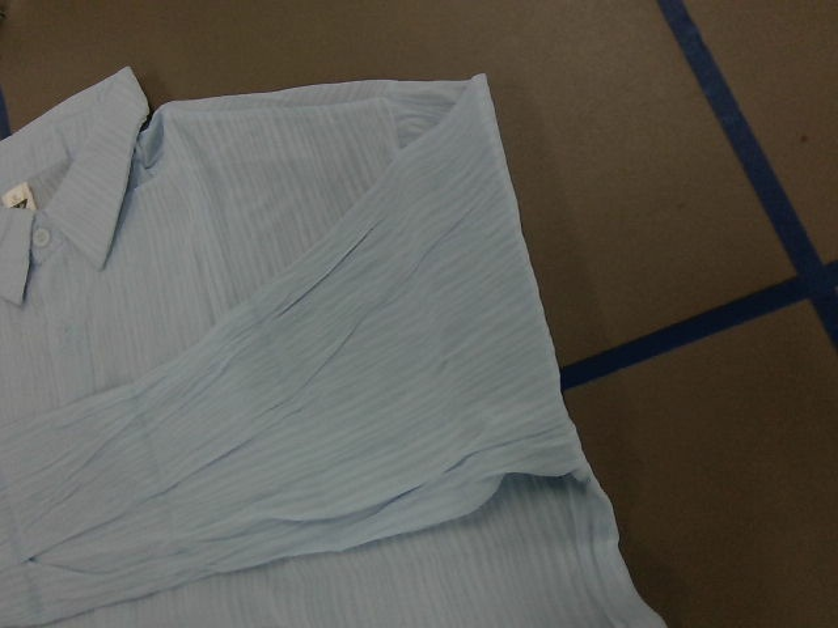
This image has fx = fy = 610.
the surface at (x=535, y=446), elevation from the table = 2 centimetres
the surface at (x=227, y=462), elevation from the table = 0 centimetres
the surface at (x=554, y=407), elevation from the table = 2 centimetres
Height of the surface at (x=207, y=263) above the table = 0 centimetres
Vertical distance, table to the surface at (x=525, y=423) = 2 centimetres
